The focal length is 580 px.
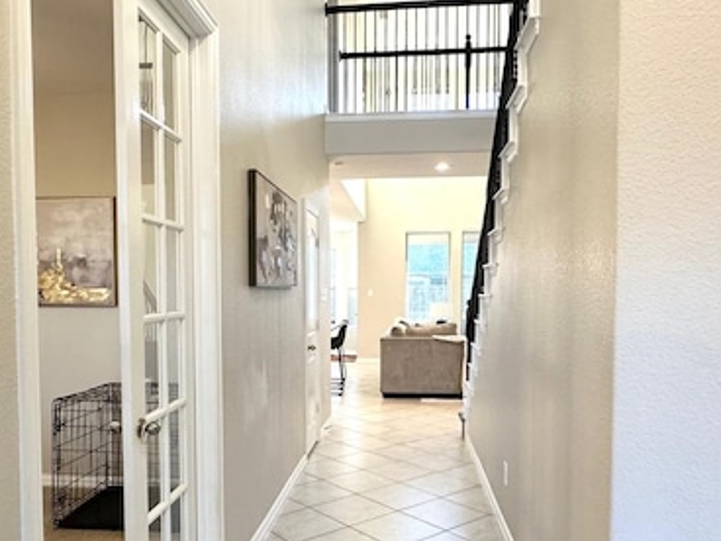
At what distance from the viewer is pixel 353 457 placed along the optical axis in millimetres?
4629

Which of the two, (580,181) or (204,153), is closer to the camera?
(580,181)

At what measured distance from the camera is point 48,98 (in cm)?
431

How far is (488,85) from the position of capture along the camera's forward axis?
627 cm

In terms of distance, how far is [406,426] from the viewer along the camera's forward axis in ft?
18.7

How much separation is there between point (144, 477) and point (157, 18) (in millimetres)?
1567

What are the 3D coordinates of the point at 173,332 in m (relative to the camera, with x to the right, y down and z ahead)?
(-0.70, 0.24, 2.24)

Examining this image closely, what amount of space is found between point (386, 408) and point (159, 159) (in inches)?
196

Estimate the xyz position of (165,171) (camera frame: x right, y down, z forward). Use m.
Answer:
(-0.70, -0.36, 2.20)

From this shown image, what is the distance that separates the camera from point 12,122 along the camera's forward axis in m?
1.25

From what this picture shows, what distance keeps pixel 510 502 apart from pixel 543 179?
1684mm

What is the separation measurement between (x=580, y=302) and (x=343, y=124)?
4073 millimetres

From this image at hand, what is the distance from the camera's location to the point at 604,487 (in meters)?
1.47

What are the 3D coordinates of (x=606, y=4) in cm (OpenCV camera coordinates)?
(68, -73, 157)

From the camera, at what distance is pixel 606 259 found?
1.50m

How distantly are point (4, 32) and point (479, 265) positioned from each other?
3.34 m

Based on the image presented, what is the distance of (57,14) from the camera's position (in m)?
3.28

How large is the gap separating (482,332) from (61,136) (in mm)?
3291

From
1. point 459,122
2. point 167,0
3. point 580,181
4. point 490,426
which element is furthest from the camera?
point 459,122

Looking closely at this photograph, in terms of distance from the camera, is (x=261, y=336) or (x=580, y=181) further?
(x=261, y=336)

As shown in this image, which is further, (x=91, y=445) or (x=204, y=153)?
(x=91, y=445)

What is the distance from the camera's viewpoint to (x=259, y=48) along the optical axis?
124 inches

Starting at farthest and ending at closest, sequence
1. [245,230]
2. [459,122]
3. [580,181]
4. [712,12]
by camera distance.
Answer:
1. [459,122]
2. [245,230]
3. [580,181]
4. [712,12]
